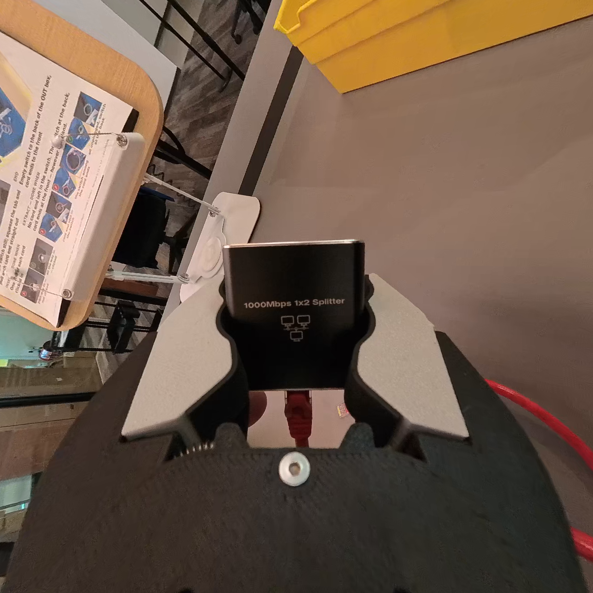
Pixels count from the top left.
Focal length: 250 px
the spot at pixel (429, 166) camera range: 8.7 in
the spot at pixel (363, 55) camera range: 9.8 in
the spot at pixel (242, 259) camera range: 3.5 in
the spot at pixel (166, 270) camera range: 98.9 in
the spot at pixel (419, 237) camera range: 8.5 in
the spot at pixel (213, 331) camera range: 3.5 in
